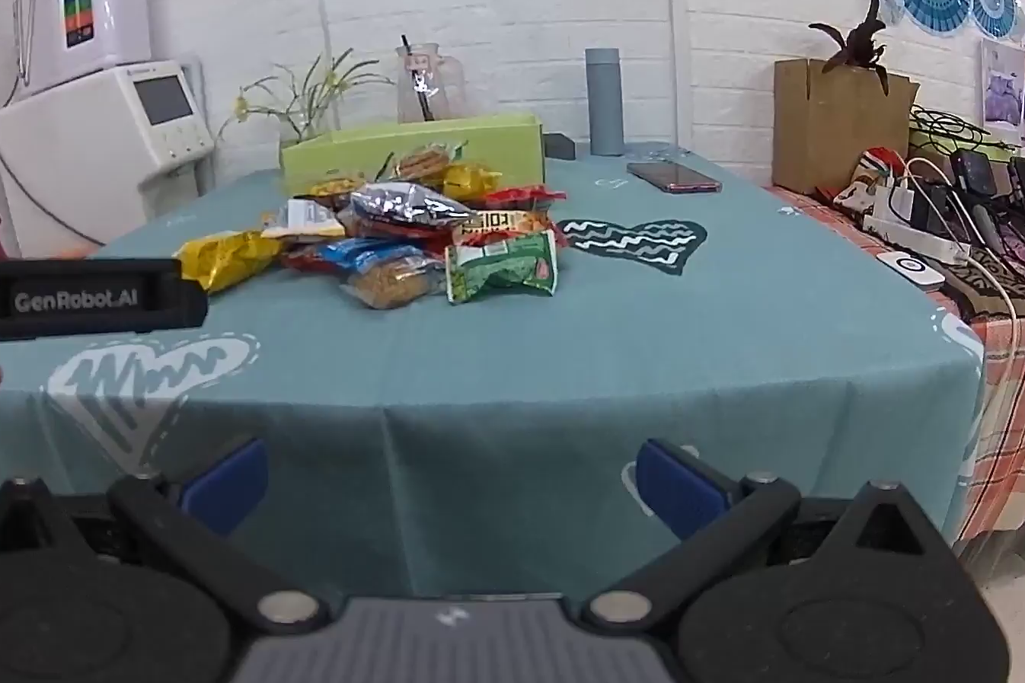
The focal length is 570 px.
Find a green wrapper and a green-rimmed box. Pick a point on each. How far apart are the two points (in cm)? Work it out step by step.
Green wrapper: at (517, 263), depth ≈ 38.1 cm
Green-rimmed box: at (505, 142), depth ≈ 55.2 cm
Difference in the image plane ≈ 13.3 cm
Depth difference = 55.2 - 38.1 = 17.1 cm
Distance = √(difference in the image plane² + depth difference²) = √(13.3² + 17.1²) = 21.7 cm
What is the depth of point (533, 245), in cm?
39.0
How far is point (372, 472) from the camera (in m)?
0.27
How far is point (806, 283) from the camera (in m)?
0.35
